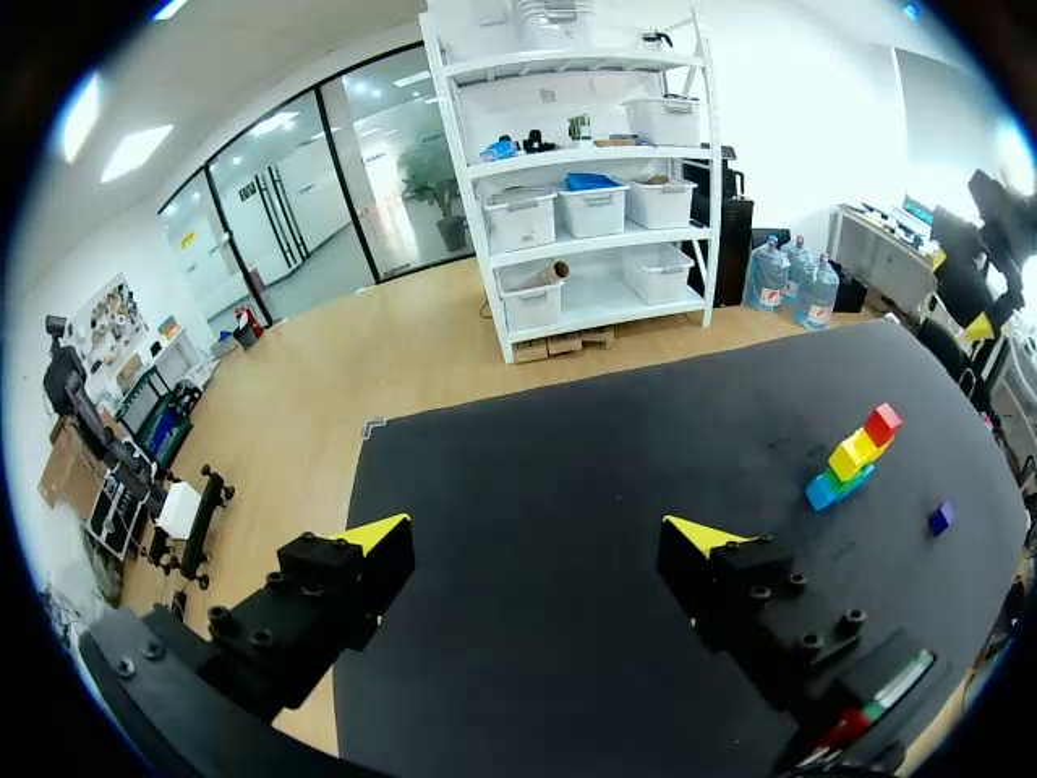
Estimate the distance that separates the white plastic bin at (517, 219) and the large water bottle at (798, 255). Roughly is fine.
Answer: 171 cm
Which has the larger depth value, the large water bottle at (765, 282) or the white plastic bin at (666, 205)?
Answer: The large water bottle
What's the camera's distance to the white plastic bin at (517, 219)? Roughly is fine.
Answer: 127 cm
